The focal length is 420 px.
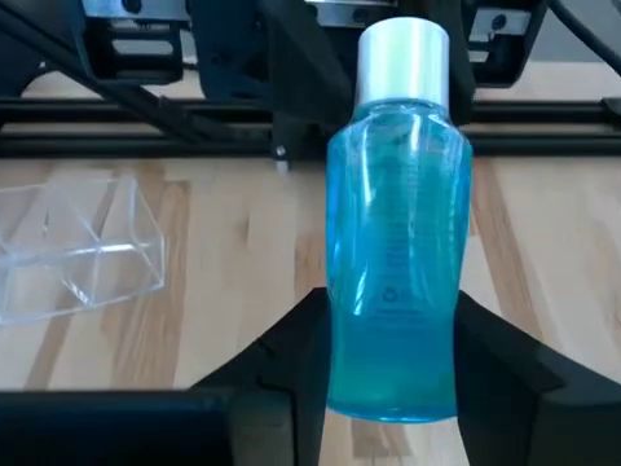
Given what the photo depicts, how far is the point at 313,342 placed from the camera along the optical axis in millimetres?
76

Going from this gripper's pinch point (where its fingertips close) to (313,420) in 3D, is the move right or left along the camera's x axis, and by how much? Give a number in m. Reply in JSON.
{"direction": "left", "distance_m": 0.019}

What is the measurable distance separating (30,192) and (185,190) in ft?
0.486

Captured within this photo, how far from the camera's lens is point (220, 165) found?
44.6cm

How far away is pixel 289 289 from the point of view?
361 mm

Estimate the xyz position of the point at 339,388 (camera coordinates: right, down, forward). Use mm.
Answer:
(7, 35, 93)

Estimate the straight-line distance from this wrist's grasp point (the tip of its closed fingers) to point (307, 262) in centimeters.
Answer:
26.9

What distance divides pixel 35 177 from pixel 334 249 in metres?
0.444

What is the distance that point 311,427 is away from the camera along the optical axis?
7.7 cm

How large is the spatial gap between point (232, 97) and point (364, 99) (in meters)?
0.066

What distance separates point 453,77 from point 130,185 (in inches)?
15.31

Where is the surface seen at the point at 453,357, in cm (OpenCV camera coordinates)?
(3.1, 2.7, 9.0)

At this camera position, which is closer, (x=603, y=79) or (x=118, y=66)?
(x=118, y=66)

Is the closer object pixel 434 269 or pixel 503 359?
pixel 503 359

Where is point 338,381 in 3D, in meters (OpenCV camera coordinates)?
(0.006, 0.033, 0.094)

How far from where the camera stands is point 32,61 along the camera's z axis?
1.739 ft

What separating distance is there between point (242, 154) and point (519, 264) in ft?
0.966

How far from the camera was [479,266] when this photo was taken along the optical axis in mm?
369

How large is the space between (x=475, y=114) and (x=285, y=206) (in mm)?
247

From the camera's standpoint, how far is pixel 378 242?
93 millimetres

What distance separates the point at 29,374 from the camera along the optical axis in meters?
0.326

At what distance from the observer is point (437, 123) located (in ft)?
0.311

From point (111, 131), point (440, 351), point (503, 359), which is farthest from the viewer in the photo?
point (111, 131)

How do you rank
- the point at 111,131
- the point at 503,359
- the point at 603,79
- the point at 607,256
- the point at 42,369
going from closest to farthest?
the point at 503,359 < the point at 42,369 < the point at 607,256 < the point at 111,131 < the point at 603,79

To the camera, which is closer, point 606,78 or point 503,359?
point 503,359

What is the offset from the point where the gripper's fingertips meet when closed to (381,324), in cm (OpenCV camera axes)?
(-0.4, 0.1, -1.6)

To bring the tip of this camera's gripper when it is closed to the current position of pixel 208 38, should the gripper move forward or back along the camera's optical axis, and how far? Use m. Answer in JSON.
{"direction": "forward", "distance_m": 0.034}
